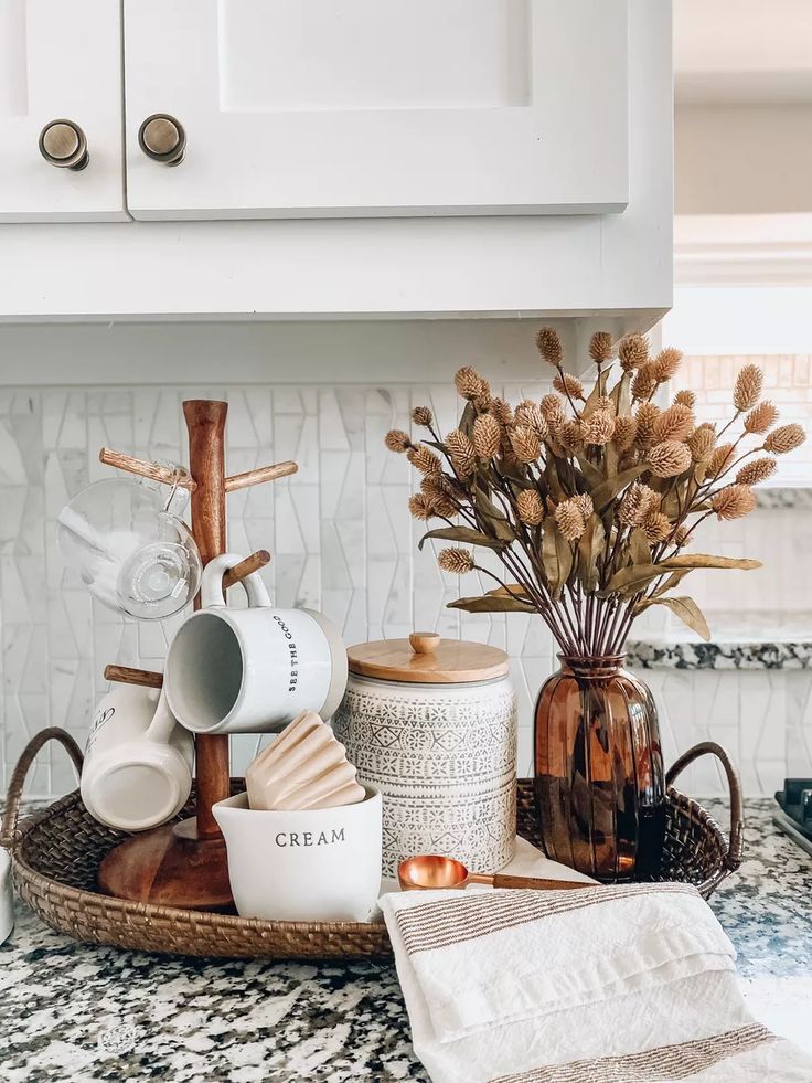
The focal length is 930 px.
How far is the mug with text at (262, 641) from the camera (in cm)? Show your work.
Opposite edges: (165, 660), (347, 660)
Physical span across the line of sight ~ 16.7 cm
Apparent span = 347 - 165 = 182 px
Depth = focal length * physical span / apparent span = 930 * 16.7 / 182 = 85.3 cm
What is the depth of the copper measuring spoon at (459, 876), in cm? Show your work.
Opposite edges: (399, 884), (595, 886)
Physical span across the line of sight ~ 17.4 cm
Apparent span = sqrt((595 - 399)**2 + (886 - 884)**2) = 196 px
Depth = focal length * physical span / apparent span = 930 * 17.4 / 196 = 82.6 cm
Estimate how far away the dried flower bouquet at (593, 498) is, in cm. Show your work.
Opposite edges: (385, 443), (803, 443)
Physical span across the line of sight ~ 37.8 cm
Apparent span = 803 - 385 = 418 px
Depth = focal length * physical span / apparent span = 930 * 37.8 / 418 = 84.1 cm
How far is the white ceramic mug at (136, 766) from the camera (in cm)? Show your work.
Opposite edges: (135, 685), (135, 832)
Physical span across the line of sight ~ 13.9 cm
Apparent span = 832 - 685 = 147 px
Depth = focal length * physical span / apparent span = 930 * 13.9 / 147 = 87.9 cm
